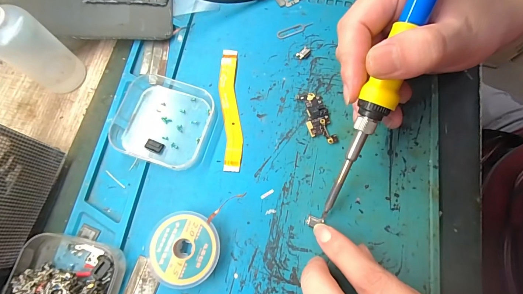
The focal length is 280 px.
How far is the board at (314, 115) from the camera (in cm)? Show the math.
Endpoints: (310, 92), (329, 144)
True size ~ 4.2 cm
Apparent size = sqrt((329 - 310)**2 + (144 - 92)**2) = 55 px
Distance = focal length * true size / apparent size = 280 * 4.2 / 55 = 21.4 cm
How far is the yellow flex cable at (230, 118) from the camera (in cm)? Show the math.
Endpoints: (227, 49), (234, 172)
True size ~ 9.6 cm
Apparent size = sqrt((234 - 227)**2 + (172 - 49)**2) = 123 px
Distance = focal length * true size / apparent size = 280 * 9.6 / 123 = 21.9 cm
